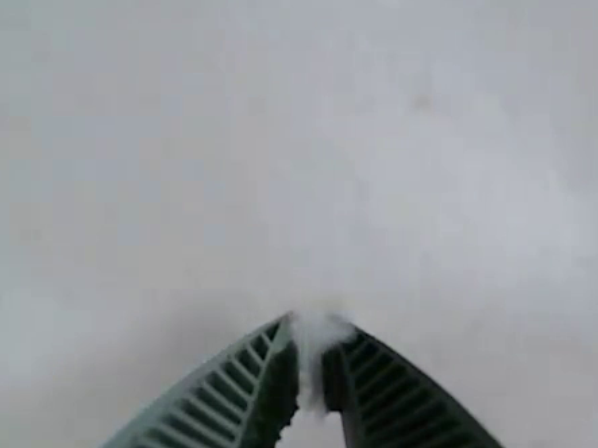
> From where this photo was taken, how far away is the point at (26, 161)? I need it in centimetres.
13.2
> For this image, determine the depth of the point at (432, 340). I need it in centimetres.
13.7
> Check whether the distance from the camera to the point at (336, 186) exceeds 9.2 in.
no
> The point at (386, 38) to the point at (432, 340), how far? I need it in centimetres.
6.7
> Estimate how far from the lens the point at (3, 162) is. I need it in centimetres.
13.2
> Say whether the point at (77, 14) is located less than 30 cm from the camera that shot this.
yes
